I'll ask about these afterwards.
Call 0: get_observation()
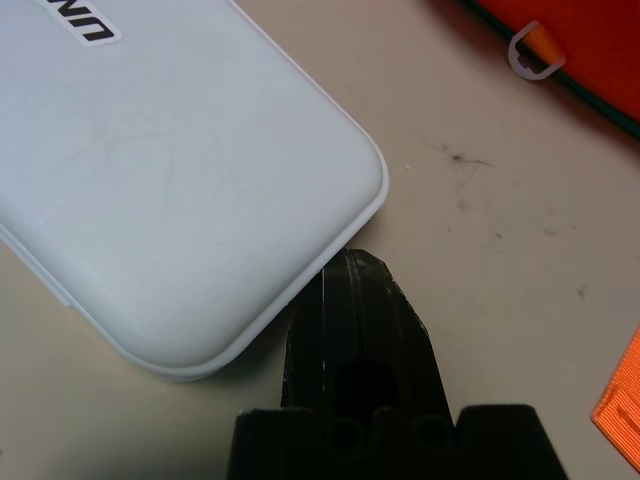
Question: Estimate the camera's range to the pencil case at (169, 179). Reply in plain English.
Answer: I'd estimate 9.7 cm.

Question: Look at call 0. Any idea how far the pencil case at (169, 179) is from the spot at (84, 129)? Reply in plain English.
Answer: It's about 2.3 cm.

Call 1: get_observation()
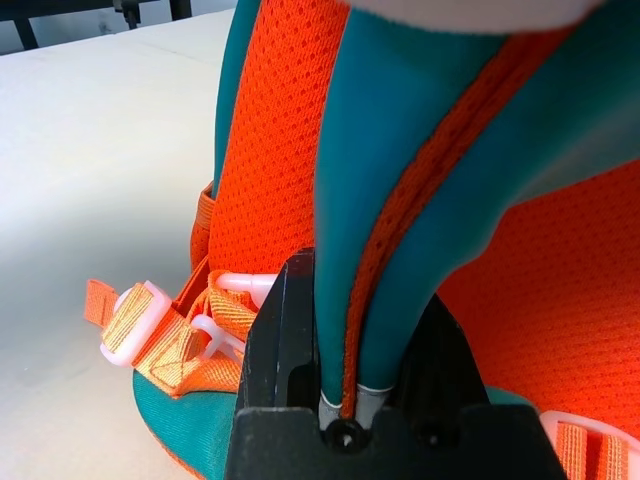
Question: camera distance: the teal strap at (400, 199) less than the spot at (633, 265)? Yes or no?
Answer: yes

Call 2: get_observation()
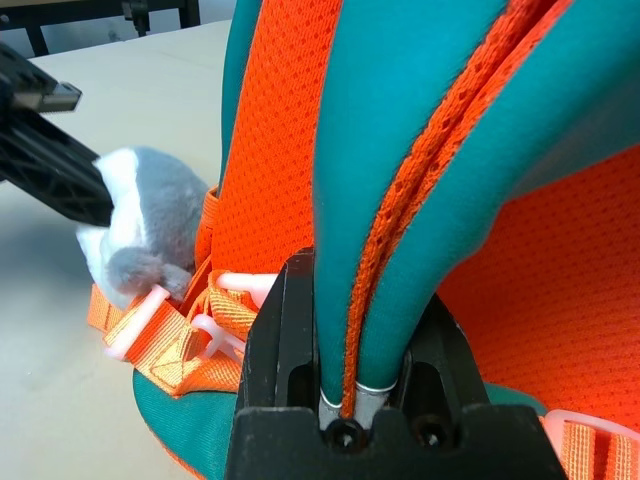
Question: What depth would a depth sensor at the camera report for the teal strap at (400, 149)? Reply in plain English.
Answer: Roughly 6.1 cm from the viewpoint.

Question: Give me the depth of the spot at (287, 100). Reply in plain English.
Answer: Somewhere near 12.5 cm.

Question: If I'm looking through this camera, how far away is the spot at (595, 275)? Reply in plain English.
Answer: Depth: 10.8 cm.

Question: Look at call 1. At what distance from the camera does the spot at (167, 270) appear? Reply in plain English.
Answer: 27.7 cm.

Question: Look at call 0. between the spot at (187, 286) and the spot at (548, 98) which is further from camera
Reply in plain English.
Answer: The spot at (548, 98) is the more distant one.

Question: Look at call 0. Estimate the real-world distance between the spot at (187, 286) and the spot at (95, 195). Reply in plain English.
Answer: Looks like 3.0 cm.

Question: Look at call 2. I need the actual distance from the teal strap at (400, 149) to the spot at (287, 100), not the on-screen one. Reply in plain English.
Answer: Best guess: 7.4 cm.

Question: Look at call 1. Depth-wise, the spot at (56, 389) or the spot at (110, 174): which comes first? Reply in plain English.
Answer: The spot at (56, 389), it seems.

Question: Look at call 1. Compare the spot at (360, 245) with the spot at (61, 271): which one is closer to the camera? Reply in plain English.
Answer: The spot at (360, 245) is closer to the camera.

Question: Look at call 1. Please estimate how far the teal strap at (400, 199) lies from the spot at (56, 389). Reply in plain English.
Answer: Looks like 22.3 cm.

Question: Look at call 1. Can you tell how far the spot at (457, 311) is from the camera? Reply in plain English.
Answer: Depth: 12.3 cm.

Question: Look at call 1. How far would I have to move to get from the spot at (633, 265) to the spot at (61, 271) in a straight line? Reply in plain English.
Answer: roughly 30.6 cm

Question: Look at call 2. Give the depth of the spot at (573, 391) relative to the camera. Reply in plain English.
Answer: Somewhere near 12.1 cm.

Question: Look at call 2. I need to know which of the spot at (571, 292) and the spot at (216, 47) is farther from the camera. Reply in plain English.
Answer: the spot at (216, 47)

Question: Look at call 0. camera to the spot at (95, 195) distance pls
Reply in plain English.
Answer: Depth: 9.0 cm.

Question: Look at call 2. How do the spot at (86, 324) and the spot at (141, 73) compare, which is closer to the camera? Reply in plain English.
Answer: The closer one is the spot at (86, 324).

